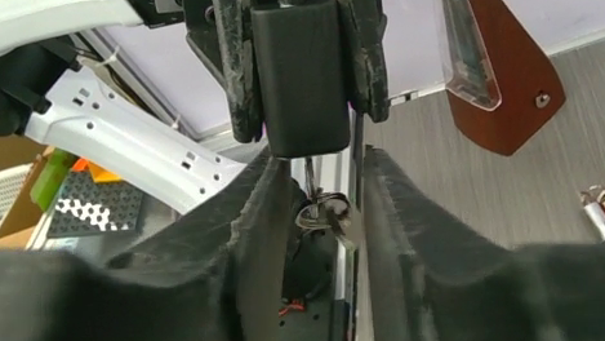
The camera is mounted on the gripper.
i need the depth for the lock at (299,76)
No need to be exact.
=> Roughly 0.12 meters from the viewpoint.
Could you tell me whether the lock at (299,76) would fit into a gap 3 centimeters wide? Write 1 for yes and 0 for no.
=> 1
